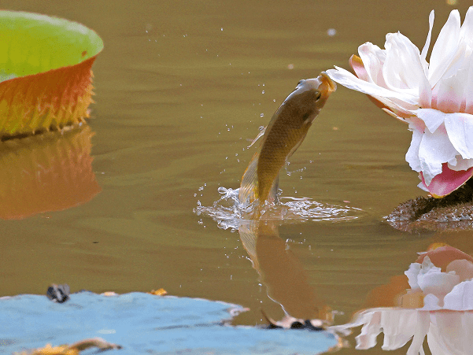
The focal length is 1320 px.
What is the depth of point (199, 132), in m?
1.969
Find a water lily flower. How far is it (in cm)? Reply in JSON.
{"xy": [452, 98], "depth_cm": 140.8}
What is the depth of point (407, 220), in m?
1.486
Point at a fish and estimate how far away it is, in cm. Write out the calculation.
Pixel: (283, 139)
Edge pixels: (244, 205), (323, 72)
Size in pixels = sqrt((323 - 244)**2 + (205 - 72)**2) = 155 px
Actual size ~ 17.9 cm
Depth = focal length * actual size / size in pixels = 1320 * 17.9 / 155 = 152.4 cm
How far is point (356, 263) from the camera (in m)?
1.352
